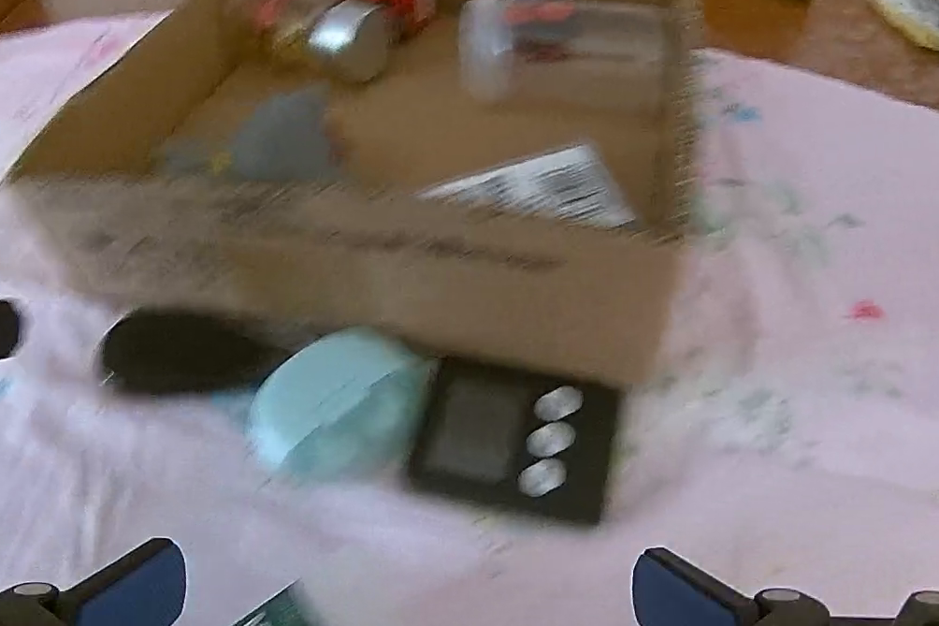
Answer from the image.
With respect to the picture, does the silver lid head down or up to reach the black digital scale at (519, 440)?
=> down
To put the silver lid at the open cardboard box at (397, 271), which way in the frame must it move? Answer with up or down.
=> down
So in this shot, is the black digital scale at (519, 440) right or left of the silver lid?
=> right
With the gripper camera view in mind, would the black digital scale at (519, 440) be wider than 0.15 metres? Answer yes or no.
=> no
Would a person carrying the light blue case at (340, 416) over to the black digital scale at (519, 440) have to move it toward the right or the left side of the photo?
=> right
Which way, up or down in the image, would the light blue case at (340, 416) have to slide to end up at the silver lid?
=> up
